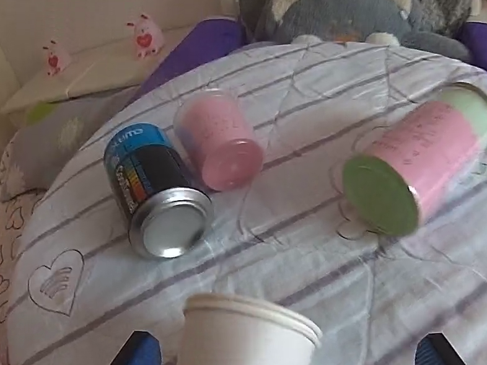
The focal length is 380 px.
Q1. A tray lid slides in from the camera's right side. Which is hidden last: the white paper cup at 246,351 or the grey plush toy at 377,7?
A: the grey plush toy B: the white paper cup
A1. B: the white paper cup

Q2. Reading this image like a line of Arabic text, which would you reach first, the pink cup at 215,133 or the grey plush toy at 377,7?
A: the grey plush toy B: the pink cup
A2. A: the grey plush toy

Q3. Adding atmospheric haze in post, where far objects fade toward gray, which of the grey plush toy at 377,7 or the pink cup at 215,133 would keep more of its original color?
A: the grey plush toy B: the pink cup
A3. B: the pink cup

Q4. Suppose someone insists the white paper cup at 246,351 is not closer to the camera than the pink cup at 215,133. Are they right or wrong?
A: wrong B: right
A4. A: wrong

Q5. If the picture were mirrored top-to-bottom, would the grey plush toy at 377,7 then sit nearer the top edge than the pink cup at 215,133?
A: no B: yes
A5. A: no

